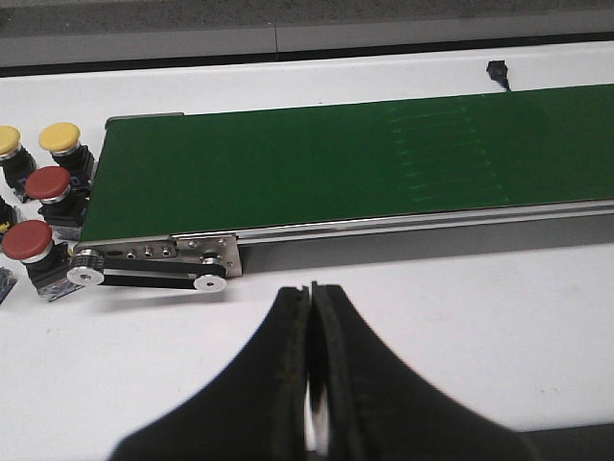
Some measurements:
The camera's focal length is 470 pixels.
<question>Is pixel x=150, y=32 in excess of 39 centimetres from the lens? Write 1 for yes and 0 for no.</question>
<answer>1</answer>
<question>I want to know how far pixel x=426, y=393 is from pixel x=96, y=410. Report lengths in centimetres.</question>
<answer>37.6 centimetres</answer>
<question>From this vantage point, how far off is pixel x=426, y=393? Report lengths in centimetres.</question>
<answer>6.9 centimetres</answer>
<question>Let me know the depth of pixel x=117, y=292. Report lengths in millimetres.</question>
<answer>435 millimetres</answer>
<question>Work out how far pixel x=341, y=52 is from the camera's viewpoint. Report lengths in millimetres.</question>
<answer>654 millimetres</answer>
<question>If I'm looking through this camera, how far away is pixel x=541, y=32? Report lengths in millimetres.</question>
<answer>654 millimetres</answer>
